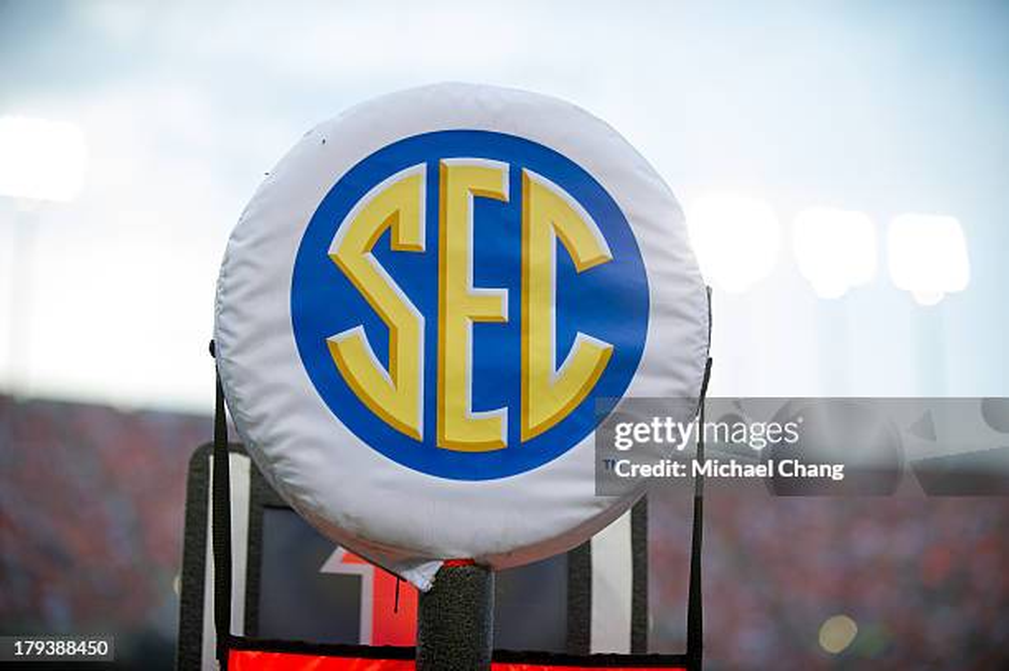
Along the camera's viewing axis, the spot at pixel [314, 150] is 136 cm out.
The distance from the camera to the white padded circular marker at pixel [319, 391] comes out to 133 cm.
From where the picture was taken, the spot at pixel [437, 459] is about 132 cm away.
